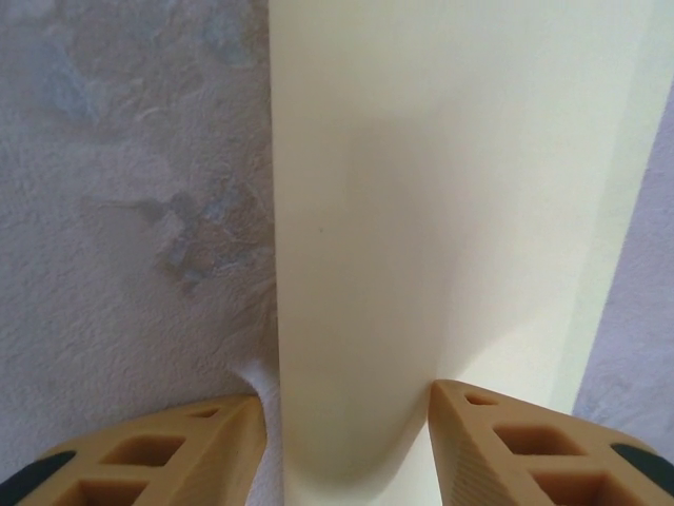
Question: Is pixel (129, 469) farther from the camera than pixel (509, 292), or is it the other way around? Reply in plain English.
Answer: Pixel (509, 292), by depth.

Question: Could you work out the distance between pixel (130, 395) and the sheet seen at (421, 190)? No need to be exact. Reply in plain English.
Answer: Somewhere around 2in.

Question: Checking: how far is pixel (514, 448) from my camera right now? No need to be exact. Reply in plain English.
Answer: Roughly 3in from the viewpoint.

Question: is the sheet seen at (421, 190) closer than 4in to the camera
Answer: Yes

Question: Please report the distance between the lens and pixel (183, 213). No need to be exact. Reply in plain English.
Answer: Maybe 2in.

Question: distance from pixel (78, 421) to pixel (490, 102)? No need to be exact. Reply in plain English.
Answer: Roughly 3in in a straight line.

Question: How much is the distance from pixel (514, 448) to pixel (183, 213)? No need to be exact. Reply in plain English.
Answer: Approximately 3in.

